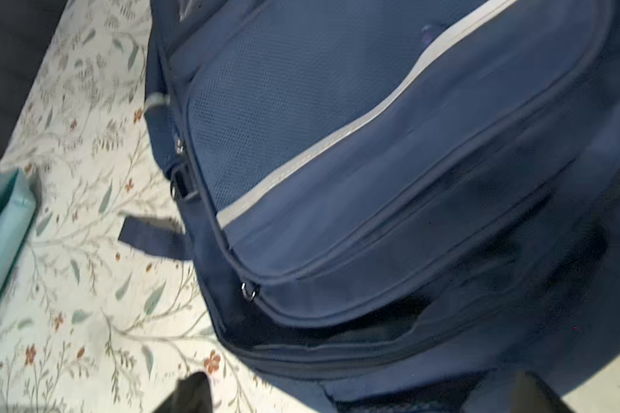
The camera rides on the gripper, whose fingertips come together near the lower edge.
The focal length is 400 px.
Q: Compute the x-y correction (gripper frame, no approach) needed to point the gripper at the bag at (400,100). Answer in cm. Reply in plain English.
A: The in-plane displacement from the gripper axis to the bag at (400,100) amounts to 2.0 centimetres right and 2.8 centimetres up.
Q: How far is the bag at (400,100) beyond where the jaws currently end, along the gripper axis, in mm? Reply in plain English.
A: Moving straight along its axis, the tool tip reaches the level of the bag at (400,100) after 125 millimetres.
